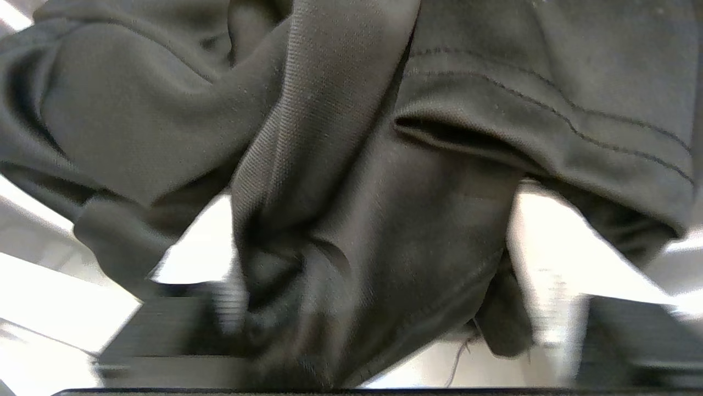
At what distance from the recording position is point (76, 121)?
102 mm

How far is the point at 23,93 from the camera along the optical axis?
0.105 metres

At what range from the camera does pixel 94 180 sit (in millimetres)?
102

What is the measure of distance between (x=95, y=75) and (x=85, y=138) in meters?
0.018

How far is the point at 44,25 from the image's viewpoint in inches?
4.24

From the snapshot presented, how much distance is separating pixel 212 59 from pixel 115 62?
2.6cm

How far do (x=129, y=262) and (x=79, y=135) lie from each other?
1.54 inches

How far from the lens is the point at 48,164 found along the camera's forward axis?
0.348 ft

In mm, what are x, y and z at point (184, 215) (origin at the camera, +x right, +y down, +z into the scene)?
(-49, 5, 105)

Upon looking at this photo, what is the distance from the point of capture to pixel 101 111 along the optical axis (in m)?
0.100

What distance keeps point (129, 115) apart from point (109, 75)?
13 mm

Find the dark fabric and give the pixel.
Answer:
(351, 164)

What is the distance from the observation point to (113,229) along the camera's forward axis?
104mm

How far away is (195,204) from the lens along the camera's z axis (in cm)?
10.4

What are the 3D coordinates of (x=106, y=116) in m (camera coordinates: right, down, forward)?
(-0.069, -0.023, 0.100)
